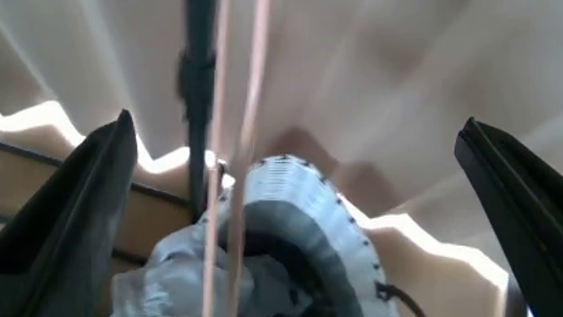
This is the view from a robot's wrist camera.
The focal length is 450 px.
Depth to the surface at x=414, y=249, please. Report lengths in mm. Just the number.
1191
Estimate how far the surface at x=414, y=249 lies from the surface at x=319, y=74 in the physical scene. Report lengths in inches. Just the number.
28.6
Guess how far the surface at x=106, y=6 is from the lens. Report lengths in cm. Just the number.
56.8
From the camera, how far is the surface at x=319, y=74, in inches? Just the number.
24.8
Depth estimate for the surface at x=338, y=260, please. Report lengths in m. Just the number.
0.754
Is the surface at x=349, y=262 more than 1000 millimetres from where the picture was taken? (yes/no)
no
